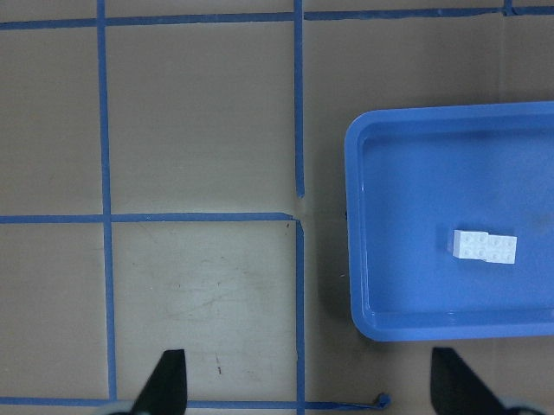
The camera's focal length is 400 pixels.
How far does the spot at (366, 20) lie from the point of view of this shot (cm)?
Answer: 47.7
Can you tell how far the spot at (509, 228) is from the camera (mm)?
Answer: 483
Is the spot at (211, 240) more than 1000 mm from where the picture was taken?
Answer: nope
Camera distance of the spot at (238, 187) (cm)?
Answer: 49.5
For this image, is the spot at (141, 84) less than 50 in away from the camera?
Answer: yep
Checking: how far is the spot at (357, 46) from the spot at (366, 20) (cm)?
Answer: 3.2
